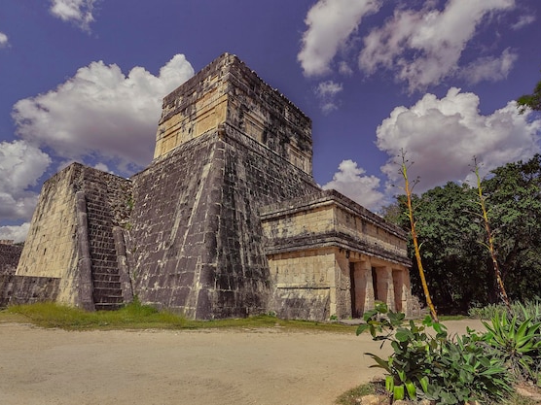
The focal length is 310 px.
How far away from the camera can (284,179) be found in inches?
643

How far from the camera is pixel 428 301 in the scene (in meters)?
10.8

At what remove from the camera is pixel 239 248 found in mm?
11221

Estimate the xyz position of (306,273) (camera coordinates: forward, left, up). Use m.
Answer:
(11.22, -1.32, -2.55)

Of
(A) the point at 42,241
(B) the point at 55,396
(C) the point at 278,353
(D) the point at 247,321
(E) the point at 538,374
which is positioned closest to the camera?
(B) the point at 55,396

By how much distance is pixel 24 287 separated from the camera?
1145 cm

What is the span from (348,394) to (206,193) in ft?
29.9

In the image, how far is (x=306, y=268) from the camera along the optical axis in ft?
37.0

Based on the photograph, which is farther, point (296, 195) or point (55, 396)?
point (296, 195)

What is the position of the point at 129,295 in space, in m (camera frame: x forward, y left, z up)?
(11.34, 4.97, -3.31)

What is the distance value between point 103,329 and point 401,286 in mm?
12912

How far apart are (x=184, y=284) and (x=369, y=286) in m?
6.83

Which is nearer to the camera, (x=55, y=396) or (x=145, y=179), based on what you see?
(x=55, y=396)

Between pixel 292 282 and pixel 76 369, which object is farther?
pixel 292 282

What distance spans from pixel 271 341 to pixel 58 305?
881 cm

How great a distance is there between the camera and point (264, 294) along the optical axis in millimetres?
11306

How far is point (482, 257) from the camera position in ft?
61.8

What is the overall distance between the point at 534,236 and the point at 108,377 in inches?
854

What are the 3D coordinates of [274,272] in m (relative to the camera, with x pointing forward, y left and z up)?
(12.12, -0.18, -2.70)

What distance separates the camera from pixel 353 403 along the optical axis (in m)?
3.04

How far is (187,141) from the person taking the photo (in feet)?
50.0

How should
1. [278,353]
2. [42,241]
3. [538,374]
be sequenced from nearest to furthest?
[538,374] < [278,353] < [42,241]

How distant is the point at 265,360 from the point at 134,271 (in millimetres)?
9026
